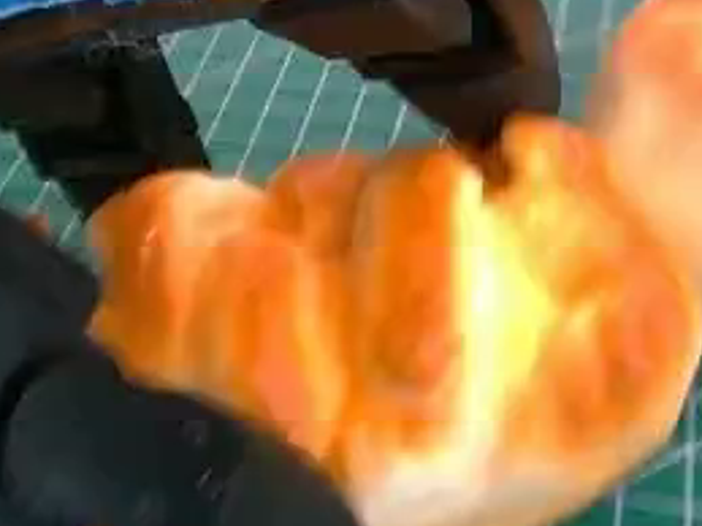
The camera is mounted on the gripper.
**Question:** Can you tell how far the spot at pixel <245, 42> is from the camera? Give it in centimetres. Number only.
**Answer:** 23.8

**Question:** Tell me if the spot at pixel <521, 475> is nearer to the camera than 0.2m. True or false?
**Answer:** true

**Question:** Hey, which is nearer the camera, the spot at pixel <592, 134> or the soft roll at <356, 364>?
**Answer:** soft roll at <356, 364>

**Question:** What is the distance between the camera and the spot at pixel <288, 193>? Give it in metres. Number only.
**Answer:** 0.142

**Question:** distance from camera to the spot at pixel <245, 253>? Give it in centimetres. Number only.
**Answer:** 13.3

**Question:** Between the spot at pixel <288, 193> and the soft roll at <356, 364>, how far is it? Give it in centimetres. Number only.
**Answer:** 2.6

